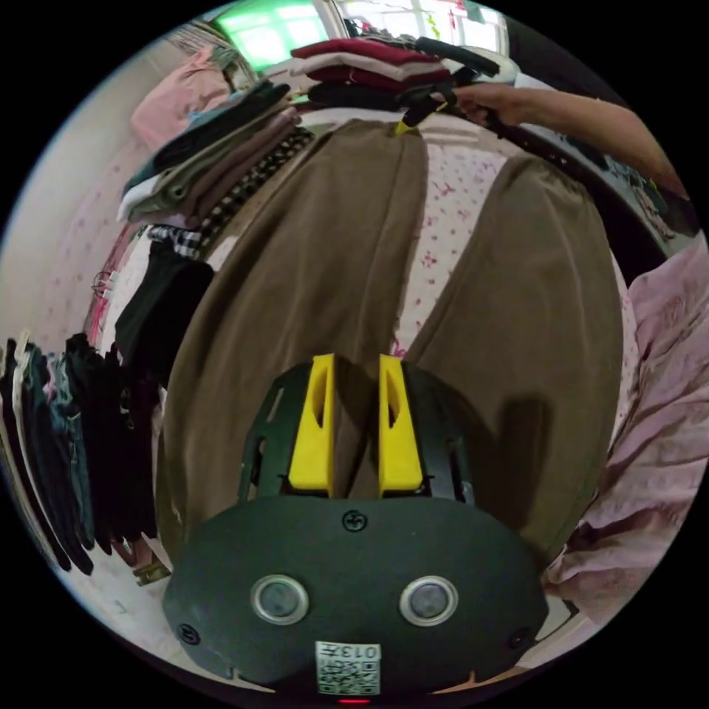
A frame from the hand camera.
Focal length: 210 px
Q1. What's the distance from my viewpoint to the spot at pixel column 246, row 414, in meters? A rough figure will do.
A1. Close to 0.23 m.

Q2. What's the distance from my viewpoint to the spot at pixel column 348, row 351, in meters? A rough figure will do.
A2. Close to 0.22 m.

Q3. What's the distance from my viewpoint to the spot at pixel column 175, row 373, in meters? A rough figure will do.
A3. Close to 0.26 m.

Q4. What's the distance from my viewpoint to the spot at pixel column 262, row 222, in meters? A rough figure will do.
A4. Close to 0.24 m.

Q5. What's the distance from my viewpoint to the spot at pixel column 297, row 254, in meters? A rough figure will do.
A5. Close to 0.24 m.

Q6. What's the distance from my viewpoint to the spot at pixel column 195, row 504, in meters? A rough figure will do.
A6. Close to 0.23 m.

